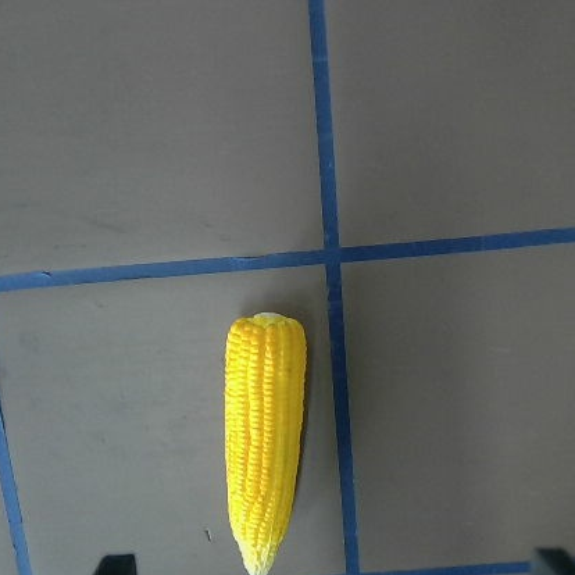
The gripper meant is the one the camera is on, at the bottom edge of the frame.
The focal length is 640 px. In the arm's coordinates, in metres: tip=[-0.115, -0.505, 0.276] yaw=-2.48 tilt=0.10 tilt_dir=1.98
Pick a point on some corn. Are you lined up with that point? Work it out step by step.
Corn: at (267, 340)
Going straight down, the gripper lands at: (308, 346)
Offset right in the picture ≈ -0.024 m
Offset up in the picture ≈ 0.008 m
Picture right, in the arm's axes = (cos(yaw), sin(yaw)) = (cos(-2.48), sin(-2.48)) = (-0.789, -0.614)
Picture up, in the arm's axes = (-sin(yaw), cos(yaw)) = (0.614, -0.789)
Move = offset right × picture right + offset up × picture up = -0.024 × (-0.789, -0.614) + 0.008 × (0.614, -0.789) = (0.024, 0.008) m
Target = tip + move = (-0.115, -0.505) + (0.024, 0.008) = (-0.091, -0.497) m
Length of the move = √(0.024² + 0.008²) = 0.025 m
Lined up (within 0.02 m)? 0.025 ≥ 0.02, so no
